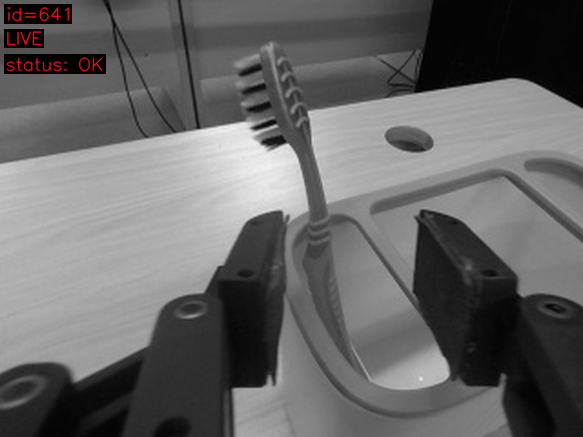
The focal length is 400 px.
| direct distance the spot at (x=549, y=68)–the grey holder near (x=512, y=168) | 120 cm |
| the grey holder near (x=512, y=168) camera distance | 17 cm |
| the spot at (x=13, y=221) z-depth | 30 cm |
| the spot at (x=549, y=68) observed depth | 109 cm |
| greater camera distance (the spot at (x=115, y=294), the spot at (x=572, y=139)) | the spot at (x=572, y=139) |
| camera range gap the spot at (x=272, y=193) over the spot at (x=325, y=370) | 25 cm |
